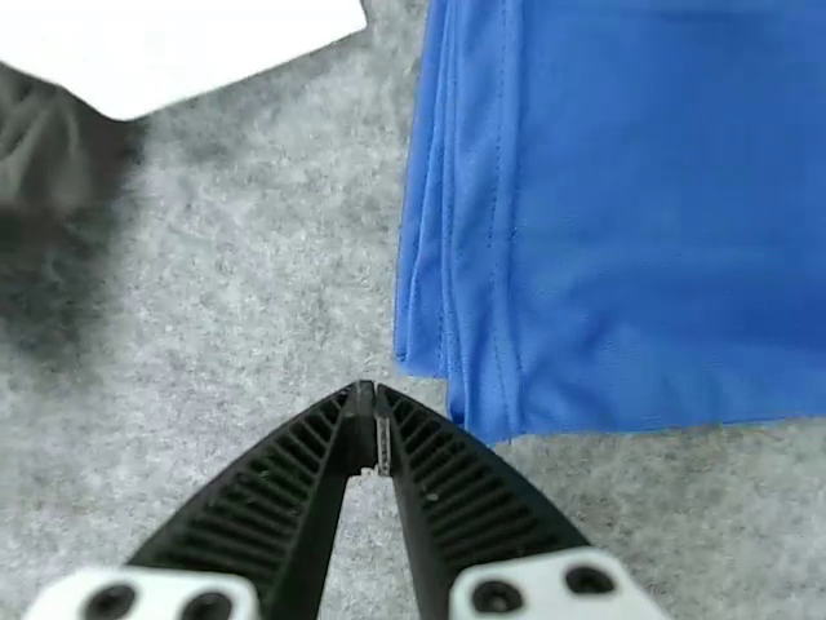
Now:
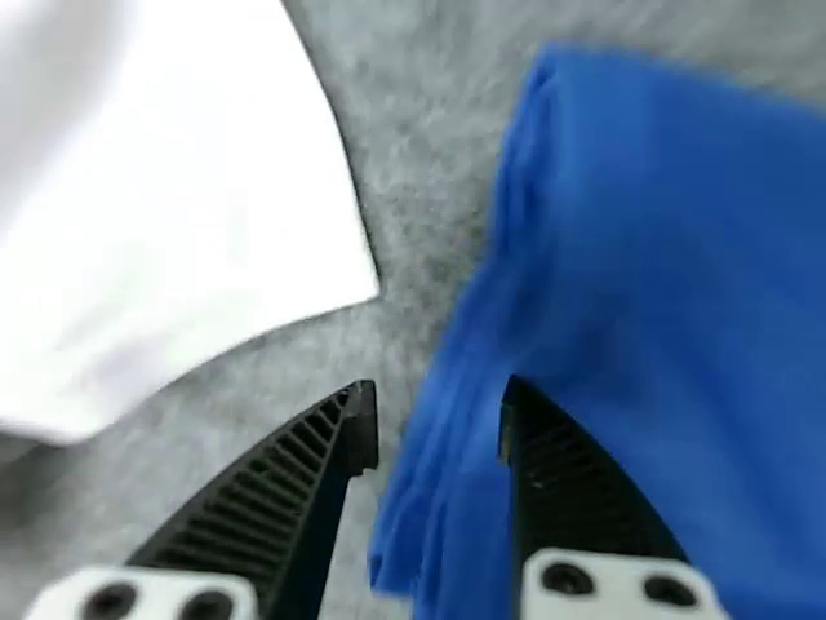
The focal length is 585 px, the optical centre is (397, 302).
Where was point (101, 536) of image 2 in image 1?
[147, 342]
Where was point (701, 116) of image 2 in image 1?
out of view
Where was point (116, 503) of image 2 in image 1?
[161, 298]
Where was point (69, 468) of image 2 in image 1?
[118, 262]
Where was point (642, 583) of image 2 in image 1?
on the gripper
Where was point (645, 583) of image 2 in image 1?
on the gripper
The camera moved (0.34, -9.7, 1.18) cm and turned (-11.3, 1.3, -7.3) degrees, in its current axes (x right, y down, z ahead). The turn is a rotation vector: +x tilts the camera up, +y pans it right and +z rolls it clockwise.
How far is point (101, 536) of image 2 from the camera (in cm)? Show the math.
Same point in image 1: (147, 342)
Lens distortion: small
Without the rotation = (147, 342) rotated by (11.3, -1.3, 7.3) degrees = (132, 192)
Parallax in y = 192 − 536 = -344 px
Pixels from centre = 192 − 302 = -110 px
Depth = (focal length × move down − pixels from centre × move ahead) ÷ parallax = (585 × (-9.7) − (-110) × 1.18) ÷ (-344) = (-5674.5 − (-129.8)) ÷ (-344) = -5544.7 ÷ (-344) = 16.1 cm
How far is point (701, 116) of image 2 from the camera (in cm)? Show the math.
Same point in image 1: out of view, so can't triangulate
Depth ≈ 11.1 cm
